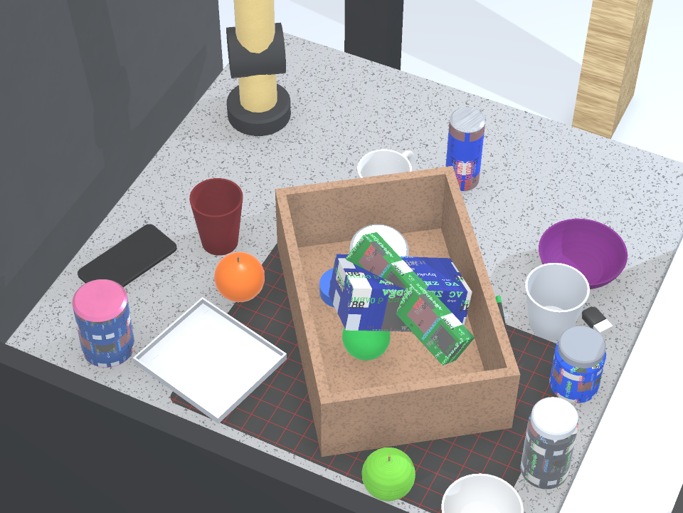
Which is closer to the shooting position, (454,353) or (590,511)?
(454,353)

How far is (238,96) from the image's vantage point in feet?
7.837

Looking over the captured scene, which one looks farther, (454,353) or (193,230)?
(193,230)

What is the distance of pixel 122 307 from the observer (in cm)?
201.1

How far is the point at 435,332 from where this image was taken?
1.984 meters

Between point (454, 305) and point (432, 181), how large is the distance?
0.221m

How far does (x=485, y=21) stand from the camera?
3.891 meters

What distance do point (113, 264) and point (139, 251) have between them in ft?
0.144

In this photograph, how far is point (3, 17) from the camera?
1.981 meters

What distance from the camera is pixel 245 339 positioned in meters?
2.109

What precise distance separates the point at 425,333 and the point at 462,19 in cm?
204.3

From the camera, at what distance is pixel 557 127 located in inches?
94.32

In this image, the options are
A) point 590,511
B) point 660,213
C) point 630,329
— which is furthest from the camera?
point 590,511

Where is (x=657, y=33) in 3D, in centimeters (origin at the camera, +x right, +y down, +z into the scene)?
(81.3, -57.5, 386.4)

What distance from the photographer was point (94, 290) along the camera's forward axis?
79.84 inches

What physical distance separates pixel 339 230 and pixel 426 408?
0.372 m

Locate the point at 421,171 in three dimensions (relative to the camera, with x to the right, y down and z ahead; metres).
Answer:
(0.115, -0.123, 2.163)
